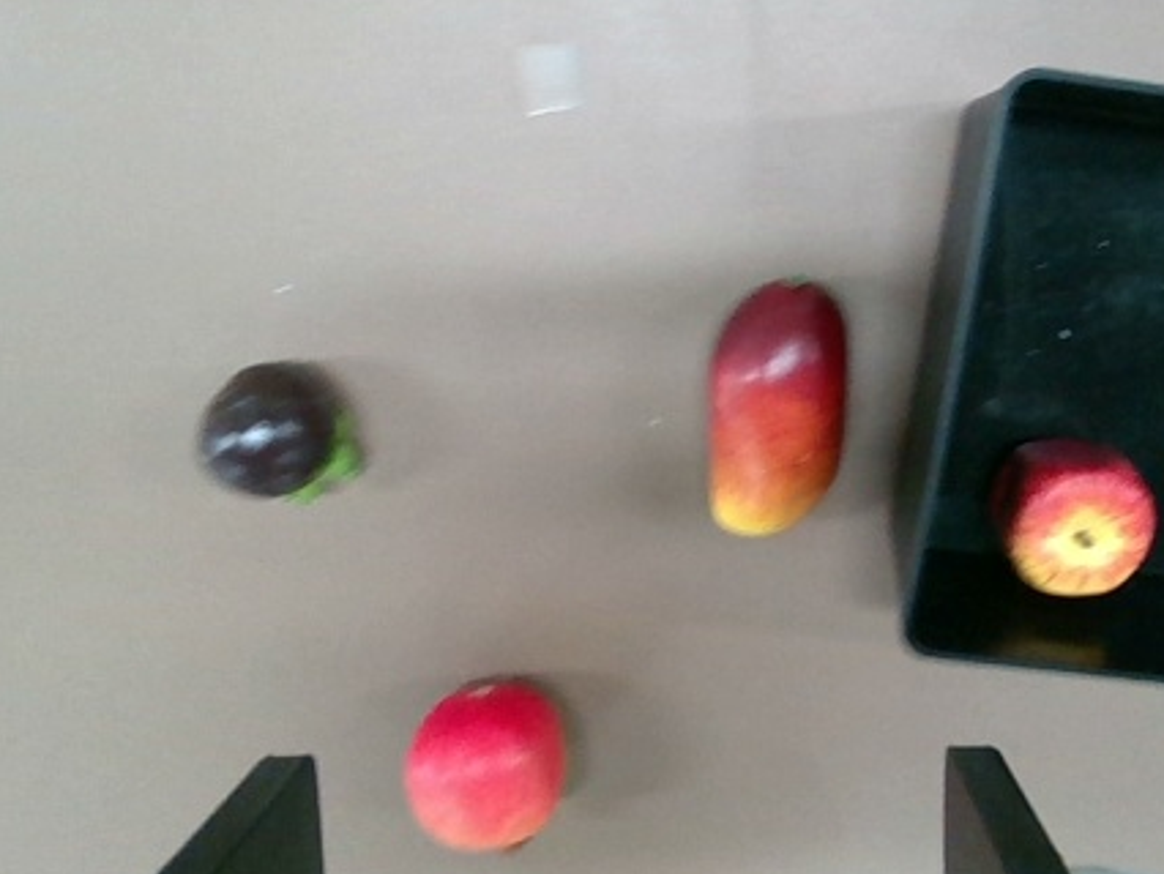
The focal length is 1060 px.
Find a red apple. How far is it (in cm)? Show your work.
Position in the image: (1069, 501)
Edge pixels: (1043, 442), (1108, 589)
Span in the image = √((1108 - 1043)² + (589 - 442)²) = 161 px
Actual span ≈ 7.3 cm
Distance from the camera = focal length × actual span / span in the image = 1060 × 7.3 / 161 = 48.1 cm
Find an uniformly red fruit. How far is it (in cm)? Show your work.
Position in the image: (487, 760)
Edge pixels: (486, 681), (486, 850)
Span in the image = 850 - 681 = 169 px
Actual span ≈ 8.0 cm
Distance from the camera = focal length × actual span / span in the image = 1060 × 8.0 / 169 = 50.2 cm
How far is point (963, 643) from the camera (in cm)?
45.1
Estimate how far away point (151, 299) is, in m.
0.508
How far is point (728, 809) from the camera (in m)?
0.580
